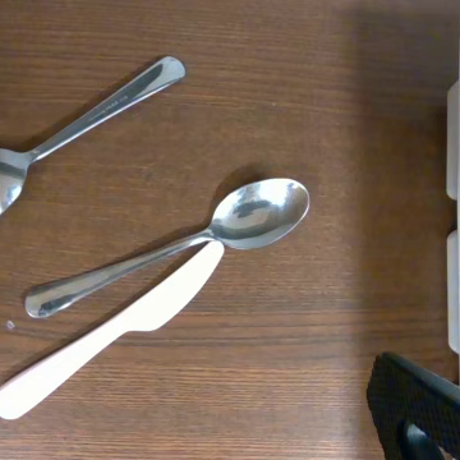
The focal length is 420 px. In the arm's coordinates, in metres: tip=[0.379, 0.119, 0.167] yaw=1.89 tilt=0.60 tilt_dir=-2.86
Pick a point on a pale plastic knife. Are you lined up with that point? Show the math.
Pale plastic knife: pixel (26, 390)
Spot straight below the gripper: (167, 320)
Offset right in the picture ≈ -0.090 m
Offset up in the picture ≈ -0.045 m
Picture right, in the arm's axes = (cos(yaw), sin(yaw)) = (cos(1.89), sin(1.89)) = (-0.314, 0.949)
Picture up, in the arm's axes = (-sin(yaw), cos(yaw)) = (-0.949, -0.314)
Move = offset right × picture right + offset up × picture up = -0.090 × (-0.314, 0.949) + (-0.045) × (-0.949, -0.314) = (0.071, -0.071) m
New position = tip + move = (0.379, 0.119) + (0.071, -0.071) = (0.450, 0.048) m
Length of the move = √(0.071² + (-0.071)²) = 0.100 m
Lined up (within 0.02 m)? 0.100 ≥ 0.02, so no
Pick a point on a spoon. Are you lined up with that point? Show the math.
Spoon: pixel (258, 212)
Spot straight below the gripper: (167, 320)
Offset right in the picture ≈ 0.061 m
Offset up in the picture ≈ 0.072 m
Picture right, in the arm's axes = (cos(yaw), sin(yaw)) = (cos(1.89), sin(1.89)) = (-0.314, 0.949)
Picture up, in the arm's axes = (-sin(yaw), cos(yaw)) = (-0.949, -0.314)
Move = offset right × picture right + offset up × picture up = 0.061 × (-0.314, 0.949) + 0.072 × (-0.949, -0.314) = (-0.087, 0.035) m
New position = tip + move = (0.379, 0.119) + (-0.087, 0.035) = (0.292, 0.154) m
Length of the move = √((-0.087)² + 0.035²) = 0.094 m
Lined up (within 0.02 m)? 0.094 ≥ 0.02, so no
